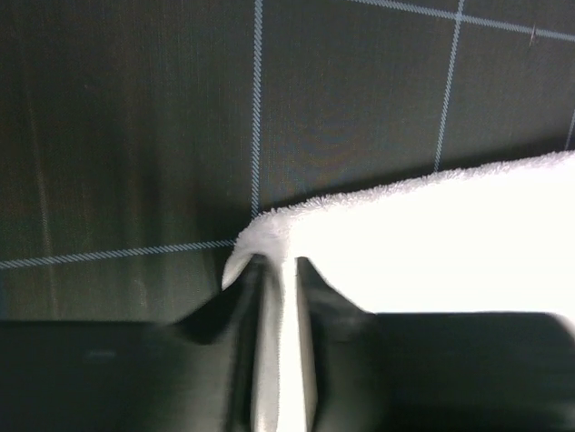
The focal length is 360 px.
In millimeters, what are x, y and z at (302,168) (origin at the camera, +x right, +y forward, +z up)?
(7, 167, 22)

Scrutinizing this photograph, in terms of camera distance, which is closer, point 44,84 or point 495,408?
point 495,408

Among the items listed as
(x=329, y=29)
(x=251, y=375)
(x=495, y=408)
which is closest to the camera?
(x=495, y=408)

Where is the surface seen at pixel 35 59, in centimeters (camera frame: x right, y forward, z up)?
(-8.5, 11.9, 5.3)

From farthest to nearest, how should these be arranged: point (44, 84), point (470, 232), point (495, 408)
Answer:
point (470, 232) > point (44, 84) > point (495, 408)

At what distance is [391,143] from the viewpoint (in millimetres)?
181

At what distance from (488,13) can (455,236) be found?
0.381ft

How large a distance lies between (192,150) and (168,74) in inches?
1.18

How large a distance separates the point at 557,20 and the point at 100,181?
0.826ft

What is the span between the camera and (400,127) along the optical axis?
180mm

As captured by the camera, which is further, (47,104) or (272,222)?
(272,222)

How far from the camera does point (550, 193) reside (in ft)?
0.677

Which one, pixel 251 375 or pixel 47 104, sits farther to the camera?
pixel 47 104

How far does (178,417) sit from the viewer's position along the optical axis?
3.8cm

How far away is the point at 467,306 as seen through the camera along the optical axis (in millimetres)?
208

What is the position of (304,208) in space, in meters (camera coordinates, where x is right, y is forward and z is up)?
(0.008, 0.170, 0.003)

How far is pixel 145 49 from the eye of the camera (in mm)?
130

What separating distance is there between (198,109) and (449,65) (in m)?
0.129

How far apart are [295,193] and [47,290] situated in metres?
0.111

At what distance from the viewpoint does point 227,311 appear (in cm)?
8.5

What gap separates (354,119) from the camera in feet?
0.556

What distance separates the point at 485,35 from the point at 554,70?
0.061 metres

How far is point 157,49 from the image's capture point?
0.432 ft
